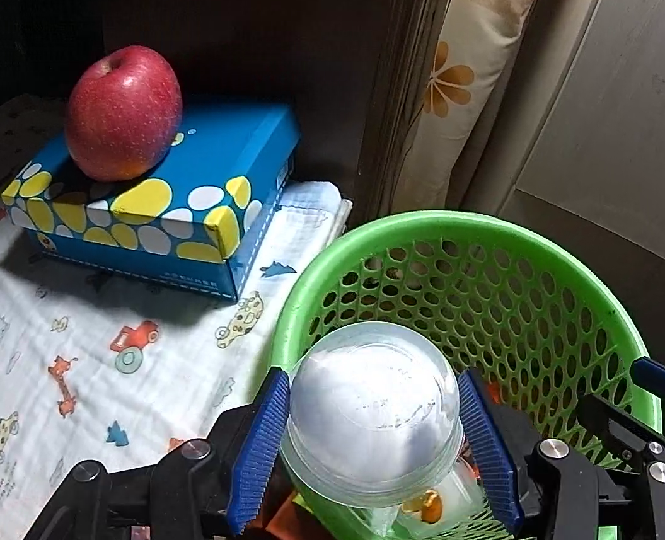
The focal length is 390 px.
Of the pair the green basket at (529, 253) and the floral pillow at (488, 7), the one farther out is the floral pillow.
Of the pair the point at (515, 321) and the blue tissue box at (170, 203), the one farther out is the point at (515, 321).
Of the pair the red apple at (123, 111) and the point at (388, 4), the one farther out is the point at (388, 4).
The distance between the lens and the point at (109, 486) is 6.6 cm.
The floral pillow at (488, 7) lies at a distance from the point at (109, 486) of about 60.7 cm.
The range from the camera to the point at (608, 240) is 53.0 cm.
